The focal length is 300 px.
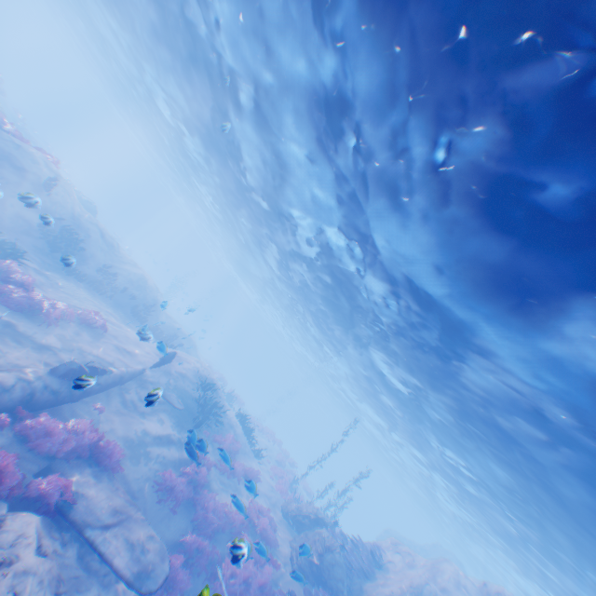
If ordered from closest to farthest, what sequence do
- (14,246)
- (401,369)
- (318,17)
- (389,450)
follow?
(318,17), (14,246), (401,369), (389,450)

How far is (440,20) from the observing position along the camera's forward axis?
18.9 feet

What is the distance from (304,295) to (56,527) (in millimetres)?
21261

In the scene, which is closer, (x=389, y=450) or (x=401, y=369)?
(x=401, y=369)

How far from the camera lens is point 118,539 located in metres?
7.72

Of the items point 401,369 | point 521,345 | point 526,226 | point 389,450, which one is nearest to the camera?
point 526,226

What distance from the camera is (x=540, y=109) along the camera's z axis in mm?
5363

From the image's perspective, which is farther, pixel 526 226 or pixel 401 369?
pixel 401 369

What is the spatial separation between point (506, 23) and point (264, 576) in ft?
56.0

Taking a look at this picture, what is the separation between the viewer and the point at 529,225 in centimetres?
679

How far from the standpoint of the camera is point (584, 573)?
1528cm

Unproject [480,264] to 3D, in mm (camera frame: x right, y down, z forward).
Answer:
(5265, -956, 8617)

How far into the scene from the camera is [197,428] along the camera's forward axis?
1530 centimetres

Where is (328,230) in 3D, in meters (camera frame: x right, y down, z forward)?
(1.54, -3.42, 15.12)

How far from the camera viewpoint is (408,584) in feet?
45.8

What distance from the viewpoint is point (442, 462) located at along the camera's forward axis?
77.4ft

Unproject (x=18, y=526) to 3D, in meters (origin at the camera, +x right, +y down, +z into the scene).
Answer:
(-5.92, 4.84, 6.31)

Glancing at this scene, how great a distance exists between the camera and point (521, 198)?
658cm

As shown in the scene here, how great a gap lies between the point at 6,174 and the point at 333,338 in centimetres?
2431

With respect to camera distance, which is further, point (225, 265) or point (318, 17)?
point (225, 265)

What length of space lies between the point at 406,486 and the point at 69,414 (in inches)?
2081

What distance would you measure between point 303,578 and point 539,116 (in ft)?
44.3

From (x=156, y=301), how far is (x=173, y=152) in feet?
71.2
